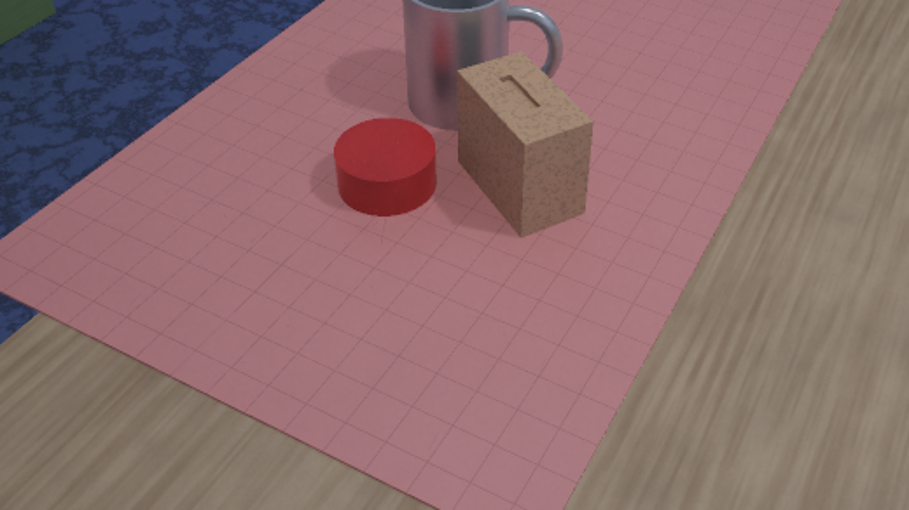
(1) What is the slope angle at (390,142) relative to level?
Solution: 0°
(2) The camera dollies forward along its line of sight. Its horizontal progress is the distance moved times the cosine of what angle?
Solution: 45°
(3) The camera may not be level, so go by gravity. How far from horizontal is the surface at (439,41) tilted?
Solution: 90°
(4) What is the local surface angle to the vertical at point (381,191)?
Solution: 0°
